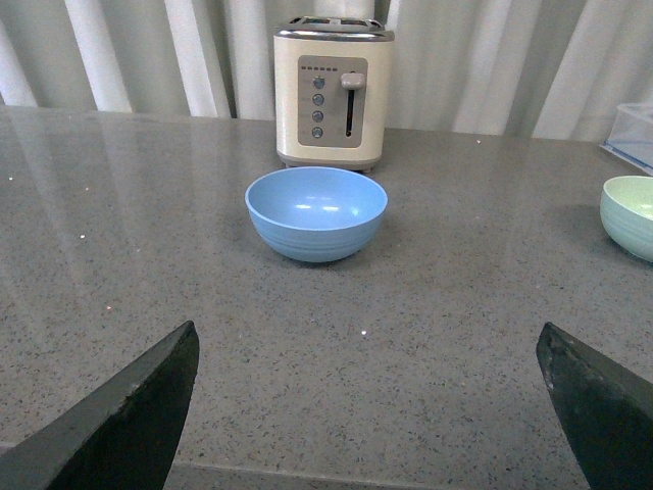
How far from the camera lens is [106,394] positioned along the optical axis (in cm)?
7.3

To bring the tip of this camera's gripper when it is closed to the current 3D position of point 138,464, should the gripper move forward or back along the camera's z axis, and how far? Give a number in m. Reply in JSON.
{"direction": "back", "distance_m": 0.027}

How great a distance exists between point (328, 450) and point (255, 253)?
0.218 m

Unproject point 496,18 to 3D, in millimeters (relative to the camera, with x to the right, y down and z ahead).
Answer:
(281, -383, 666)

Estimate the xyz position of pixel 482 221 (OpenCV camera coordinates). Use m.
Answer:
(0.185, -0.036, 0.481)

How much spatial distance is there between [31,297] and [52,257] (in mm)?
62

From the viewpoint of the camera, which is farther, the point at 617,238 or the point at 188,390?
the point at 617,238

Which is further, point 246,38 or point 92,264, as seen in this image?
point 246,38

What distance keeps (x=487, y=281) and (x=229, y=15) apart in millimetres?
632

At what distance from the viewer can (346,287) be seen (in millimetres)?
361

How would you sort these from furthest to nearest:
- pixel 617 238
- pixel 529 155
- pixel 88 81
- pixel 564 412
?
pixel 88 81, pixel 529 155, pixel 617 238, pixel 564 412

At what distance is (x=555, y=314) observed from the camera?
1.111 ft

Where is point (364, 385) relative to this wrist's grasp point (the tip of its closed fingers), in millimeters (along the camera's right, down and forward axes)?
(16, 67, 165)

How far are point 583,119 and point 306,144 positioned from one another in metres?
0.562

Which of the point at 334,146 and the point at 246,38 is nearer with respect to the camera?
the point at 334,146

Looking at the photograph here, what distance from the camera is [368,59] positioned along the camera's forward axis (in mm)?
491

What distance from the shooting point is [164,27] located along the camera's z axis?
72.3 cm

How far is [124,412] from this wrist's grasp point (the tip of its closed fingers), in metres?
0.055

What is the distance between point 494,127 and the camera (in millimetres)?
768

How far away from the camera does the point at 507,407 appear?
256 millimetres

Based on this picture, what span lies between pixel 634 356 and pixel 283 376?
25.9cm

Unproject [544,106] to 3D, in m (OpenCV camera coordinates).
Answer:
(0.405, -0.268, 0.750)

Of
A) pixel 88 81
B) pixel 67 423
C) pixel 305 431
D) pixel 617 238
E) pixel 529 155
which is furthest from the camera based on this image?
pixel 88 81

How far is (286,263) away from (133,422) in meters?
0.319

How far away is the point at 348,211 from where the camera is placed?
17.85 inches

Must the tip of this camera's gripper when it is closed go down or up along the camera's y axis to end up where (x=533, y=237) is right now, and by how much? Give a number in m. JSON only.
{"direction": "up", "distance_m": 0.037}

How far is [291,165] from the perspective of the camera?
1.886 ft
